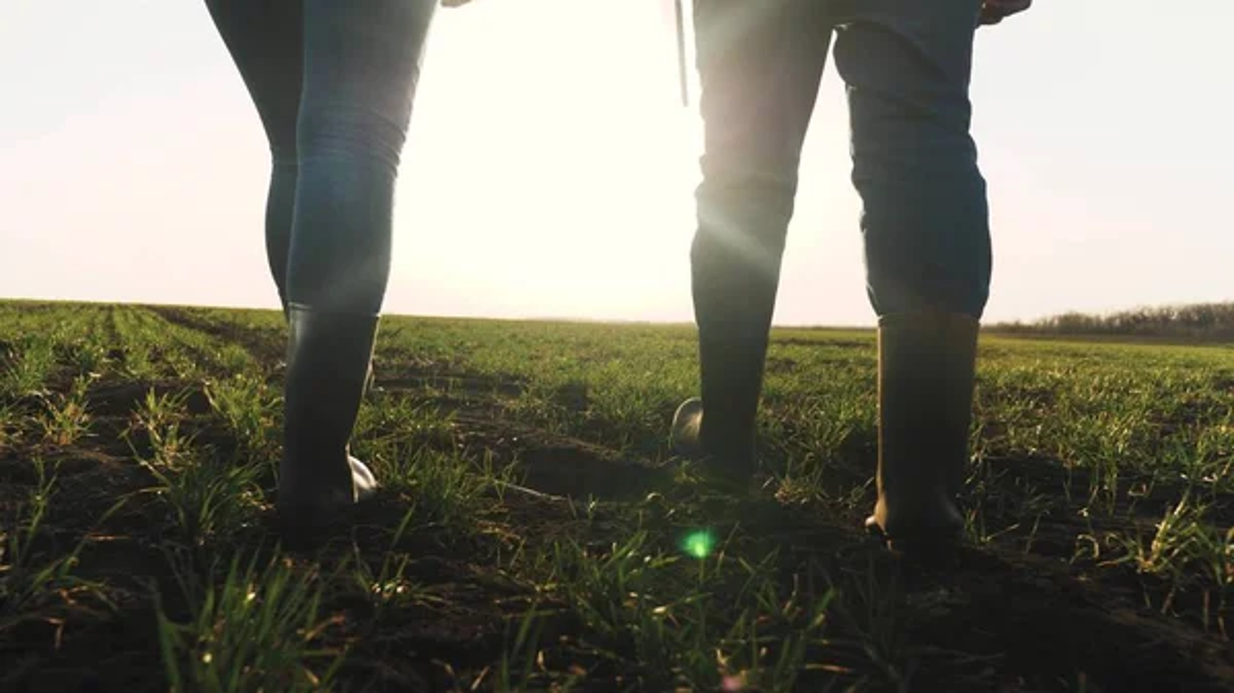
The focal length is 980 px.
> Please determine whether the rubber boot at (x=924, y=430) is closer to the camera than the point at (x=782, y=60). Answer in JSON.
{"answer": true}
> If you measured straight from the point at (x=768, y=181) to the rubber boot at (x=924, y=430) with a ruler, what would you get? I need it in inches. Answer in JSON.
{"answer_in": 21.9}
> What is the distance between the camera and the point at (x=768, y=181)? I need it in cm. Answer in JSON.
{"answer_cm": 169.5}
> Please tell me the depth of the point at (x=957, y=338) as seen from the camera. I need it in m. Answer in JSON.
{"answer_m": 1.350}
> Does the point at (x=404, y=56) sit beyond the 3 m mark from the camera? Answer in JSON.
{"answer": false}
